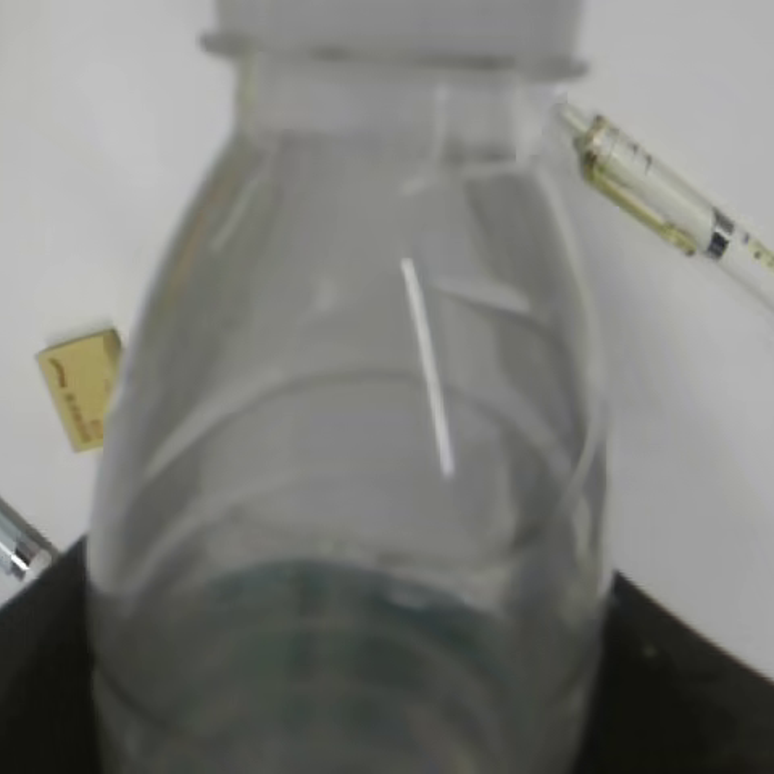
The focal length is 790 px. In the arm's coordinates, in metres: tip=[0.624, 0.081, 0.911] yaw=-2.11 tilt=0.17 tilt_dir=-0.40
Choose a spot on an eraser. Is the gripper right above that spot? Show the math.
Eraser: pixel (79, 389)
Going straight down, the gripper lands at: (330, 384)
Gap right in the image ≈ -0.075 m
Gap up in the image ≈ 0.001 m
Image right, in the arm's axes = (cos(yaw), sin(yaw)) = (cos(-2.11), sin(-2.11)) = (-0.513, -0.858)
Image up, in the arm's axes = (-sin(yaw), cos(yaw)) = (0.858, -0.513)
Move = gap right × image right + gap up × image up = -0.075 × (-0.513, -0.858) + 0.001 × (0.858, -0.513) = (0.039, 0.064) m
Target = tip + move = (0.624, 0.081) + (0.039, 0.064) = (0.663, 0.145) m
Length of the move = √(0.039² + 0.064²) = 0.075 m
Lined up (within 0.02 m)? 0.075 ≥ 0.02, so no
